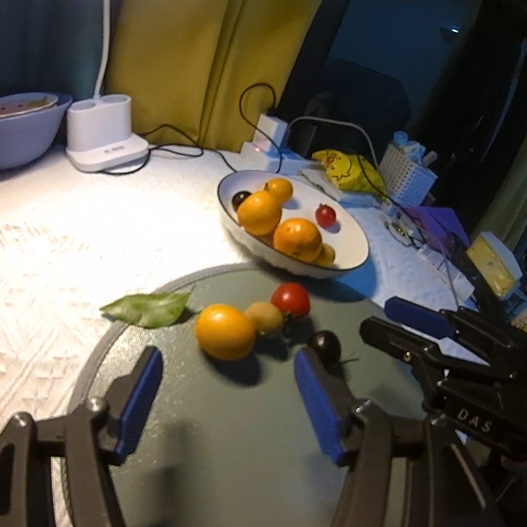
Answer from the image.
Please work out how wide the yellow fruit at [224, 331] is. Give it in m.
0.036

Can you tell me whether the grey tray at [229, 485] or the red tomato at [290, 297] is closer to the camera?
grey tray

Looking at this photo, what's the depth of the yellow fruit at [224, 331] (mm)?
149

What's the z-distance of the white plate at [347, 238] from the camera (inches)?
11.6

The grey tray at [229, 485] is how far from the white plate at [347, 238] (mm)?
281

